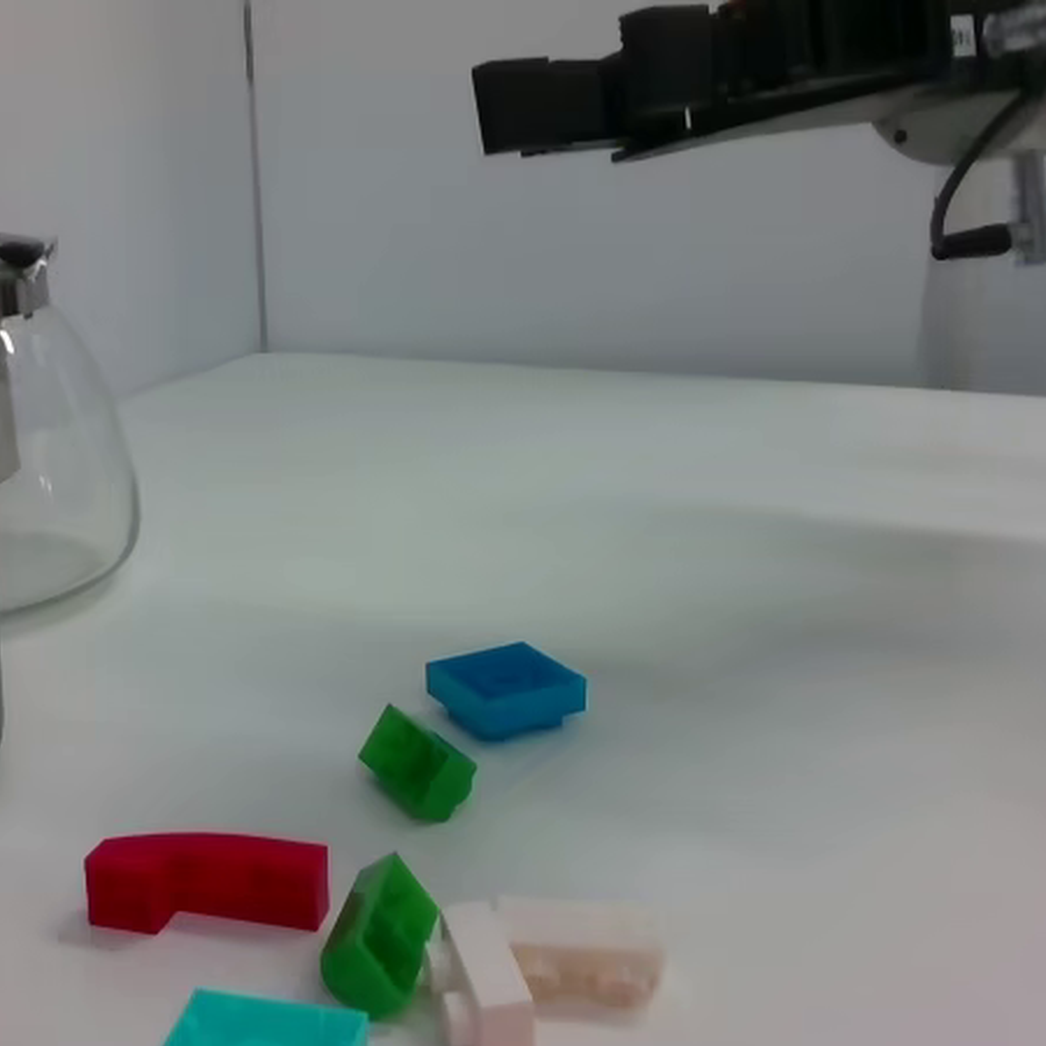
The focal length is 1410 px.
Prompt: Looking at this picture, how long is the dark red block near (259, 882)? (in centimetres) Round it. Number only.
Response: 5

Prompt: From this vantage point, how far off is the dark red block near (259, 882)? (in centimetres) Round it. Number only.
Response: 29

